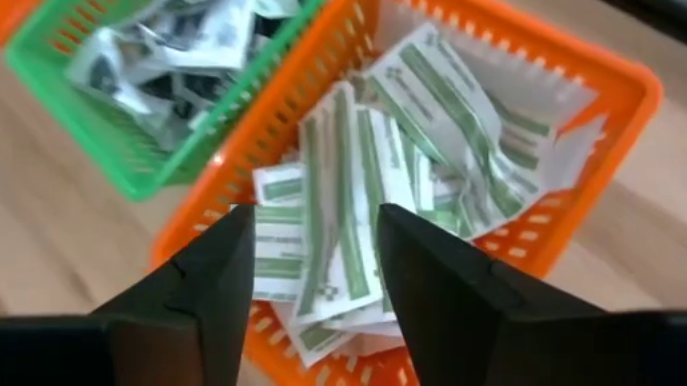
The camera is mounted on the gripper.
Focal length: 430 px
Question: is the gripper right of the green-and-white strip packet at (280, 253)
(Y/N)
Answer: Y.

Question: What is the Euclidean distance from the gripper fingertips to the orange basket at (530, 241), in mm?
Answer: 81

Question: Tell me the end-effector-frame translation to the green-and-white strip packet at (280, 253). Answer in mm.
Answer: left by 11, down by 35, forward by 36

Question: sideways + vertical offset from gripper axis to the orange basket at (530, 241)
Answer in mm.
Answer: right by 73, down by 24

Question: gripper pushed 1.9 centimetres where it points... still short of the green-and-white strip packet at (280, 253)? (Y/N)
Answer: Y.

